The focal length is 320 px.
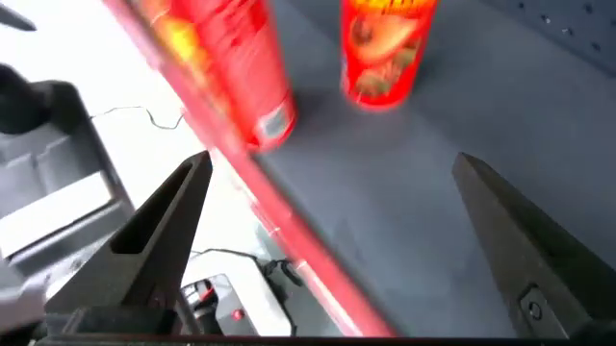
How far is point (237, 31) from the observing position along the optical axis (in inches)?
6.68

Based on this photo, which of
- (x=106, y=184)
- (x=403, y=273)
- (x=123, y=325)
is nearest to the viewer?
(x=123, y=325)

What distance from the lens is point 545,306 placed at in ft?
0.24

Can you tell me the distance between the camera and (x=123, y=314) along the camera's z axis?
0.07m

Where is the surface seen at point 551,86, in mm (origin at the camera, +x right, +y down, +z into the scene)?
(226, -79, 290)

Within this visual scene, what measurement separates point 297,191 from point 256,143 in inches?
2.21

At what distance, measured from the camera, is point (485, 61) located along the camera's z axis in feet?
1.01

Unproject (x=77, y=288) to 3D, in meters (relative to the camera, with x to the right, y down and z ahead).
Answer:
(-0.049, 0.025, 0.069)

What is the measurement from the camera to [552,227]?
8.4 centimetres

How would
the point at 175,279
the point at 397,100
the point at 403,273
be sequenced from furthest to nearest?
the point at 397,100 > the point at 403,273 > the point at 175,279

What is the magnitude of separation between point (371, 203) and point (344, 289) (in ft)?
0.23

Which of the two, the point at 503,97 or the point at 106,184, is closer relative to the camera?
the point at 503,97

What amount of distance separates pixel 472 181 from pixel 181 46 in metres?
0.16

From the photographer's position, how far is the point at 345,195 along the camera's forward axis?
0.26 metres

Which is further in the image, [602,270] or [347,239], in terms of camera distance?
[347,239]

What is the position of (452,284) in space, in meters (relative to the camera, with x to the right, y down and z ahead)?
(0.106, 0.080, 0.227)

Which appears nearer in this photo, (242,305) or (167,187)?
(167,187)

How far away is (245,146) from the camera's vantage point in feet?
0.94

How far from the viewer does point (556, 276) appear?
7.1 cm

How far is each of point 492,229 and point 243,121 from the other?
0.617ft

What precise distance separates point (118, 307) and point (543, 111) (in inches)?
13.36

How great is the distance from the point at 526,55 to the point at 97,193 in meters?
0.51

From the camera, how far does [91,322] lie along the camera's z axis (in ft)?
0.20
